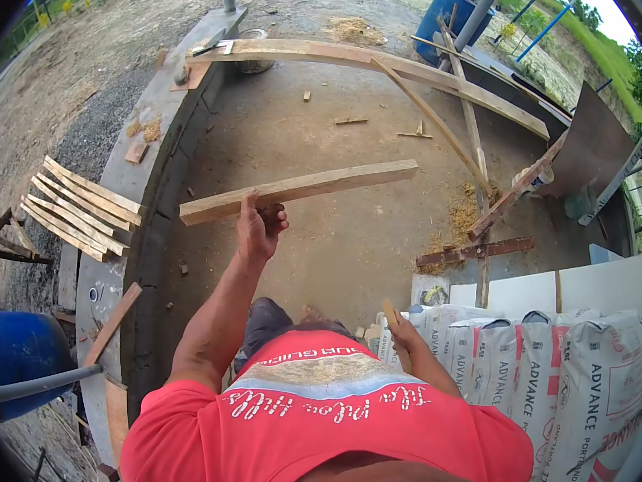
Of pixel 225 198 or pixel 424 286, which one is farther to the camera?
pixel 424 286

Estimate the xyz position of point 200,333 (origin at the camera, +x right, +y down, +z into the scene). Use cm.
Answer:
(-17.8, 13.5, 31.9)

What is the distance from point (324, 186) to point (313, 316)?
3.101 ft

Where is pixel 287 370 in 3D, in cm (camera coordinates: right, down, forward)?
(-4.6, 17.5, 30.4)

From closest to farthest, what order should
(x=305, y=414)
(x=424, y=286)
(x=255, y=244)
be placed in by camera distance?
1. (x=305, y=414)
2. (x=255, y=244)
3. (x=424, y=286)

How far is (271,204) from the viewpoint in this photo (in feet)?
1.50

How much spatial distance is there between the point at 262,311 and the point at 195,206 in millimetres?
436

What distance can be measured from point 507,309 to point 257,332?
0.98m

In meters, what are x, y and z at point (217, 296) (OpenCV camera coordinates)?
(-0.162, 0.086, 0.362)

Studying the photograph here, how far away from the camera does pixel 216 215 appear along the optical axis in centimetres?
41.9

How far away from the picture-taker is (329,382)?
27.8cm

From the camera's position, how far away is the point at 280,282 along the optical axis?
1341 millimetres

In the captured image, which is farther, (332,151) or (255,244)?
(332,151)

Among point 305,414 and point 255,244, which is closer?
point 305,414

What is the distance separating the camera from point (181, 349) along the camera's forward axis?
30.4cm

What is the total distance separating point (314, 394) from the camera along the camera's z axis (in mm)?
248

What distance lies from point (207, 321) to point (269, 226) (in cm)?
20.2

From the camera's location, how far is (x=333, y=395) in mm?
246

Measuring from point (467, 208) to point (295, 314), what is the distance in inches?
52.35

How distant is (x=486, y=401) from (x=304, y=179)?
2.198 feet

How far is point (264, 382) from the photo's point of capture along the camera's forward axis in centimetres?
25.2

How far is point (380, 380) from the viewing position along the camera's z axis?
260 mm

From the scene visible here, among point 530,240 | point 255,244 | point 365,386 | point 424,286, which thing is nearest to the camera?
point 365,386
